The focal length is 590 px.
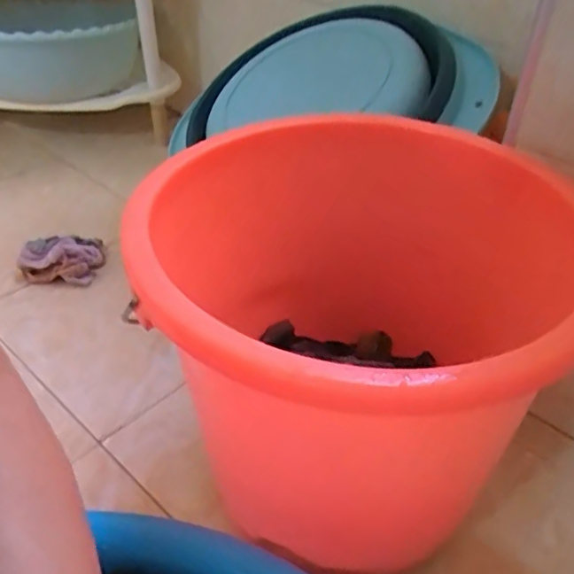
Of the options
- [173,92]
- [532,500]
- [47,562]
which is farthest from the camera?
[173,92]

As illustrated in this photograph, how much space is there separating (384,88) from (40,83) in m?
0.66

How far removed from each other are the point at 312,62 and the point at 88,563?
79.5 cm

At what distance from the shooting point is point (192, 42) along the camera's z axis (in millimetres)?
1080

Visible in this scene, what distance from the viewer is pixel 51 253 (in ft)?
2.58

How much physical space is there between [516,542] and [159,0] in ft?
3.36

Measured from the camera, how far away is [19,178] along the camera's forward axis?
3.410ft

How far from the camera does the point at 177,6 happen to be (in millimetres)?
1059

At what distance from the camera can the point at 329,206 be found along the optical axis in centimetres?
59.9

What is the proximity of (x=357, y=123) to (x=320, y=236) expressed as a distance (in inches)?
5.74

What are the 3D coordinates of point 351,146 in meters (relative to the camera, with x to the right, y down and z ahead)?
(0.059, -0.129, 0.538)

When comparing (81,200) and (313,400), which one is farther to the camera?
(81,200)

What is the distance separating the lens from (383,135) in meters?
0.51

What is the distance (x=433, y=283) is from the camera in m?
0.61

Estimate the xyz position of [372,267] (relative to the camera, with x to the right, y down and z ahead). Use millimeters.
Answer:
(93, -21, 635)

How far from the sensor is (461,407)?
27.8 cm

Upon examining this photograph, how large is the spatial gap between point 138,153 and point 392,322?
0.67 metres

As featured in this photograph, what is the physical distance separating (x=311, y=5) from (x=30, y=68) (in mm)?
515

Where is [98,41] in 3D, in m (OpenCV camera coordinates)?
(-0.323, -0.421, 1.003)

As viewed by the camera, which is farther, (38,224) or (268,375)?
(38,224)

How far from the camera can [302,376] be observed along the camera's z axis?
11.20 inches

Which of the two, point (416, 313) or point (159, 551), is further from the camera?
point (416, 313)

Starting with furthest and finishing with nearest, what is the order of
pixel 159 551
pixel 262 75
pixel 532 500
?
pixel 262 75, pixel 532 500, pixel 159 551
